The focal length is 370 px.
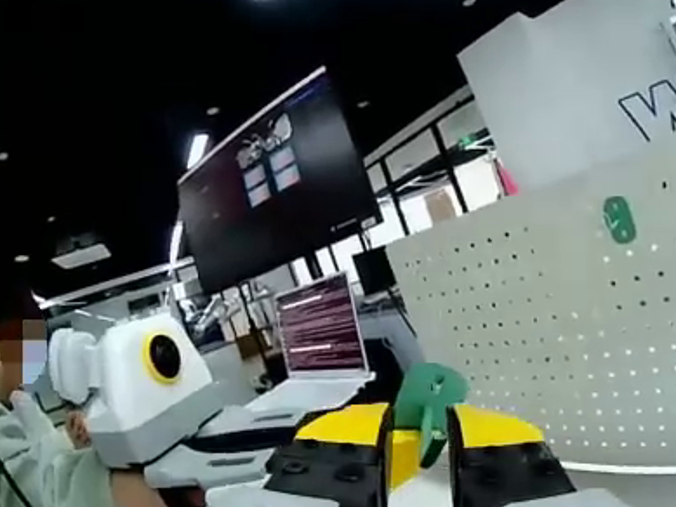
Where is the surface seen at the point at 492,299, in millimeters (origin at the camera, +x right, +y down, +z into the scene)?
(180, 56, 403)

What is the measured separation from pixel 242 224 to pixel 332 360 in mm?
385

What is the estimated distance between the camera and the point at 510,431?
0.083 m

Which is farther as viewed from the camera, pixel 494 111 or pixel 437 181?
pixel 437 181

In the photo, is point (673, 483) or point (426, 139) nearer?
point (673, 483)

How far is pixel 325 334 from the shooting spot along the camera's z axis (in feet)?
2.861

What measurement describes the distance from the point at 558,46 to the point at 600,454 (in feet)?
9.359

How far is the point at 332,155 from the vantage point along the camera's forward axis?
703 millimetres

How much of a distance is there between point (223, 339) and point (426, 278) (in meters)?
4.680

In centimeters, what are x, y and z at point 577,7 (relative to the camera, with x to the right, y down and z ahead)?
(168.9, -186.5, 185.0)

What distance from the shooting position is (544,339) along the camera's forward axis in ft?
1.160

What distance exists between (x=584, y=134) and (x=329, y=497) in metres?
2.849

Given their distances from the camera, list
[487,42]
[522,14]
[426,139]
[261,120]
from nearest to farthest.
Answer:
[261,120]
[522,14]
[487,42]
[426,139]

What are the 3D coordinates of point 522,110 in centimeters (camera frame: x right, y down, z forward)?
(139.3, -112.3, 243.6)

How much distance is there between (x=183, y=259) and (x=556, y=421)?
557.4cm

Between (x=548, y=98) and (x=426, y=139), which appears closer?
(x=548, y=98)

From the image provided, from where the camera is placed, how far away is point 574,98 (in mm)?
2098

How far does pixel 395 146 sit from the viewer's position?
4.561 meters

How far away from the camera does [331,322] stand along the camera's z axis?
85.6 cm

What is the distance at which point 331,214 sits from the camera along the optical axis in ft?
2.380

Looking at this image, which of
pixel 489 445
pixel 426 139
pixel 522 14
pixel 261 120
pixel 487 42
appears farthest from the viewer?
pixel 426 139

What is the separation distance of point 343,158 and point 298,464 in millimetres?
661

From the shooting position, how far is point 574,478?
32.7cm
